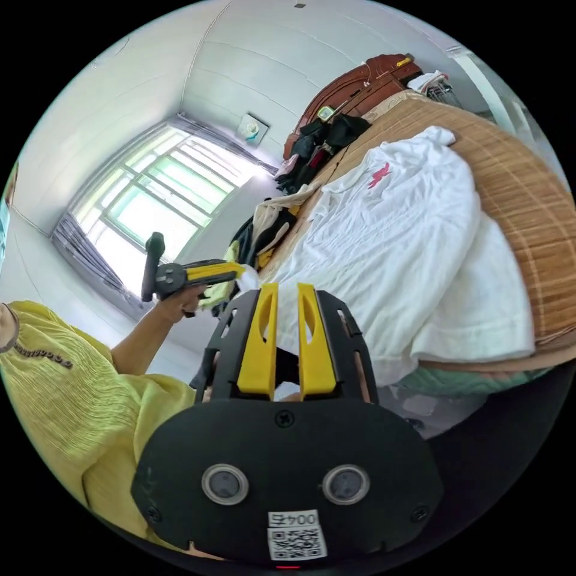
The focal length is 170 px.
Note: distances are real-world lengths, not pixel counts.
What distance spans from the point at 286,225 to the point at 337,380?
0.78 m

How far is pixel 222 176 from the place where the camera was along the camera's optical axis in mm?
2050

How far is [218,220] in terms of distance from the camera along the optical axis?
1.91 m

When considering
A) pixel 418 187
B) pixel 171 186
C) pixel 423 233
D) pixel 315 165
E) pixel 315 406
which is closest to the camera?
pixel 315 406

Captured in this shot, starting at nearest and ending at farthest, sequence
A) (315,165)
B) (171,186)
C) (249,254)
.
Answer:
(249,254) → (315,165) → (171,186)

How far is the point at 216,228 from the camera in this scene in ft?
6.21

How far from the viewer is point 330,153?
1231mm

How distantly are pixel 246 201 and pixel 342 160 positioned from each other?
5.362 feet

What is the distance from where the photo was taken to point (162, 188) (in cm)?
164.3

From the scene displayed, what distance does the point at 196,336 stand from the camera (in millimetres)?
1806

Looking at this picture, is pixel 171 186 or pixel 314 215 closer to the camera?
pixel 314 215

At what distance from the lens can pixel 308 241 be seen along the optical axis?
476 mm

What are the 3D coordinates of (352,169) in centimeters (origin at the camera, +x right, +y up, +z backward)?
(26.4, 51.5, -55.9)

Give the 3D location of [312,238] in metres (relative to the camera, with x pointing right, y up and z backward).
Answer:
(0.067, 0.159, -0.467)

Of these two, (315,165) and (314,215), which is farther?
(315,165)

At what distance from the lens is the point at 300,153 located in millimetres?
1237

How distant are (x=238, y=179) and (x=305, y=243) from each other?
2459mm

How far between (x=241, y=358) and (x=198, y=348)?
2.13 m

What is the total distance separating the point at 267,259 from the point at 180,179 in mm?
2285

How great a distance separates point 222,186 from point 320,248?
96.75 inches

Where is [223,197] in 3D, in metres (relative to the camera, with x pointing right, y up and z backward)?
(-0.925, 1.369, -2.058)

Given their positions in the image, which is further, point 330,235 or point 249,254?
point 249,254

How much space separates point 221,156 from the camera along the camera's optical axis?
80.39 inches
